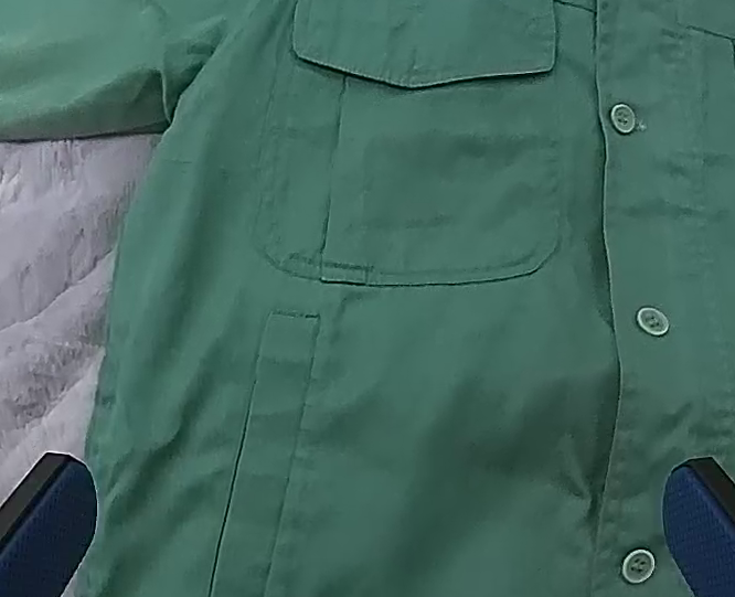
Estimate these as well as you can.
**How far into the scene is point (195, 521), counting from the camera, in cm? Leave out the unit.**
27.3

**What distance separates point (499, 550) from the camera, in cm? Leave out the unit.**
27.0

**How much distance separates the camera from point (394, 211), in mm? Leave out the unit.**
307

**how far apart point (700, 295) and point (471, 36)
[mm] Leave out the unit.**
169

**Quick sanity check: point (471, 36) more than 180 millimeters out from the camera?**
Yes

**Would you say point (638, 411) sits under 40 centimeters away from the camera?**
Yes

